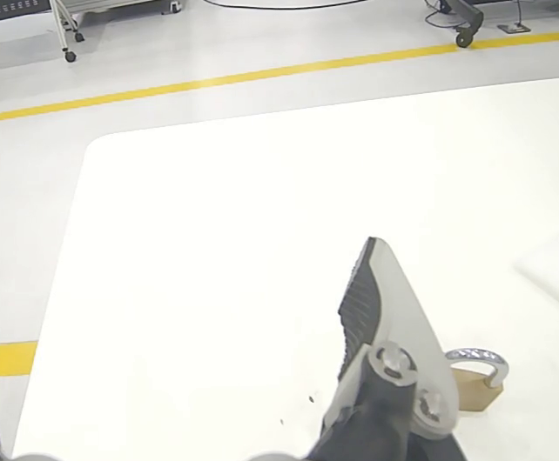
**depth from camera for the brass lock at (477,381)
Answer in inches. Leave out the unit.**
10

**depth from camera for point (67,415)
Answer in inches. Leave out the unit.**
11

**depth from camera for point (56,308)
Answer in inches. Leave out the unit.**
13

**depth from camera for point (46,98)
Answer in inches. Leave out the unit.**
89

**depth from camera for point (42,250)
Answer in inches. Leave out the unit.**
56

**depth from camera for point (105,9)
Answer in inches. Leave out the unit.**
123

